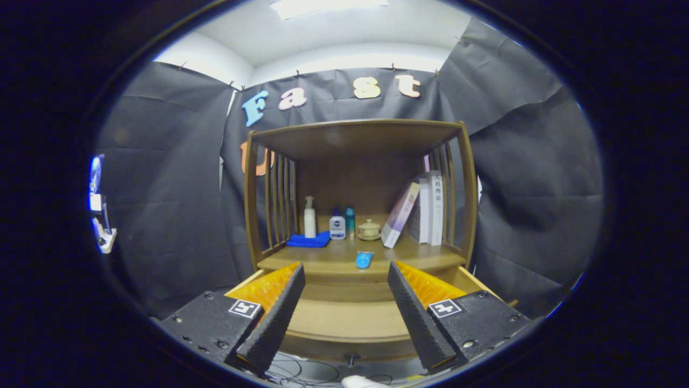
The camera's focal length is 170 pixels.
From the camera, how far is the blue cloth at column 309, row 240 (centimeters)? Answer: Approx. 56.0 cm
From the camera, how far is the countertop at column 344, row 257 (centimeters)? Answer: Approx. 44.7 cm
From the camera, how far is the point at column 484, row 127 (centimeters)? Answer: Approx. 70.5 cm
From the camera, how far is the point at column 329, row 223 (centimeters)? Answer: Approx. 69.9 cm
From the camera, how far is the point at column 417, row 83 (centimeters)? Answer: Approx. 113.5 cm
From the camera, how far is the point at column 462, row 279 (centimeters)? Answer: Approx. 28.6 cm
